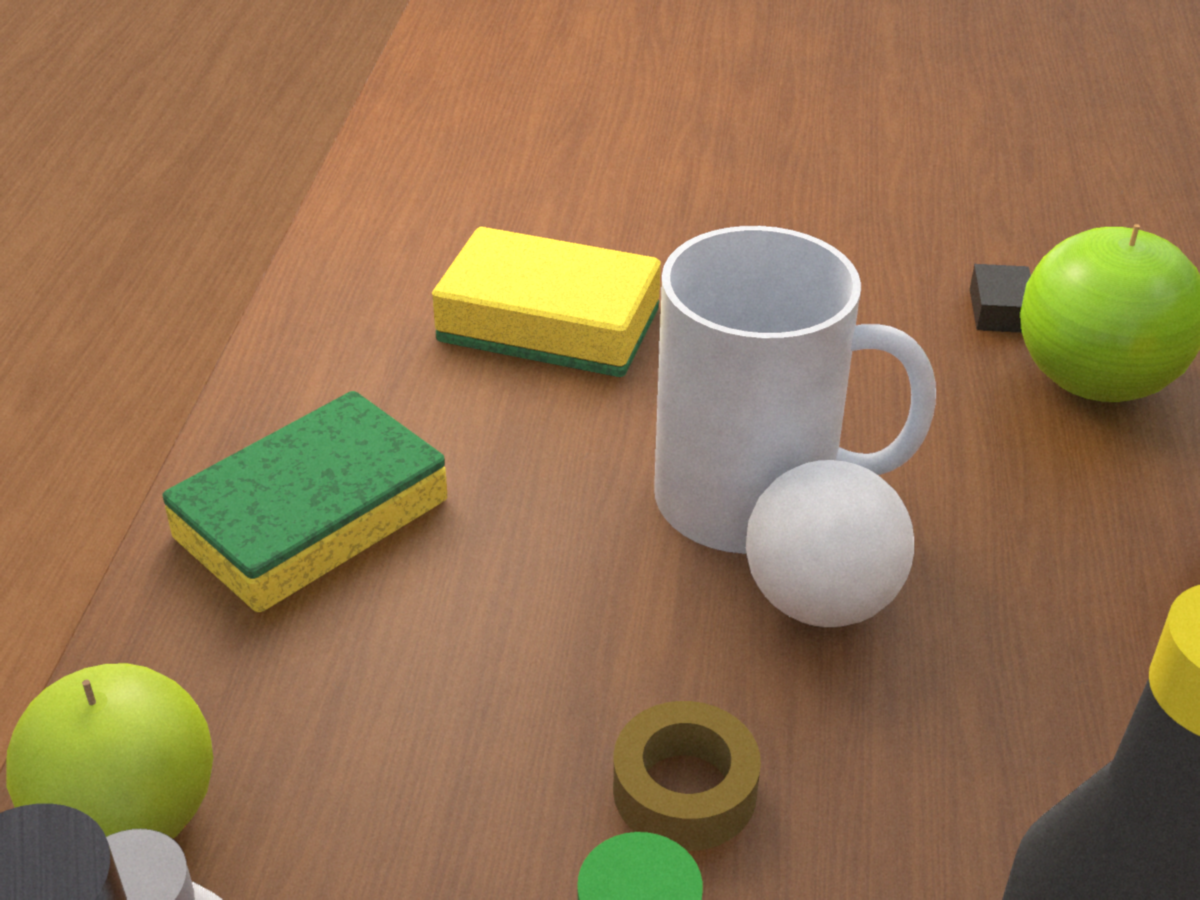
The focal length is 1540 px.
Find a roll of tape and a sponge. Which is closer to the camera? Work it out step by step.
Roll of tape: at (694, 739), depth ≈ 57.2 cm
Sponge: at (305, 498), depth ≈ 64.8 cm
Depths: 57.2 < 64.8
Answer: roll of tape
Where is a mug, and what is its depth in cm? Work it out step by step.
Location: (762, 382)
Endpoints: (658, 386), (935, 396)
Apparent size = √((935 - 658)² + (396 - 386)²) = 277 px
Physical size ≈ 11.3 cm
Distance = focal length · physical size / apparent size = 1540 · 11.3 / 277 = 62.8 cm
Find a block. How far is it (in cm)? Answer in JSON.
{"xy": [998, 296], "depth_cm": 78.1}
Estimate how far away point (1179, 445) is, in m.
0.718
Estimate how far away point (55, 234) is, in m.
2.072
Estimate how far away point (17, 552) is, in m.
1.607
